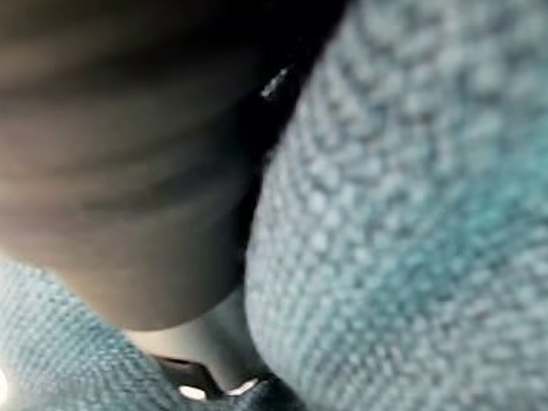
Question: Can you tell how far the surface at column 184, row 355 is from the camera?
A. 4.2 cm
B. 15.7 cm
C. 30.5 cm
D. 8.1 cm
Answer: D

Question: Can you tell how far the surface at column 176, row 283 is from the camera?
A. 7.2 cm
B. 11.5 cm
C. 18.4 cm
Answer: A

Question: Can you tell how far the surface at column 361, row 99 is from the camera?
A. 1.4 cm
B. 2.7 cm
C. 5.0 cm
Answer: C

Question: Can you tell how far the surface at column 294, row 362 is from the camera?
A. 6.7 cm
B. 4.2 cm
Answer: A

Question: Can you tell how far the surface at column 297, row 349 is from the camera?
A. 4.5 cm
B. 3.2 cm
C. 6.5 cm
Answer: C

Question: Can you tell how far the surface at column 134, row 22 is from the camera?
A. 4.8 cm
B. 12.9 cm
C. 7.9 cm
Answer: A

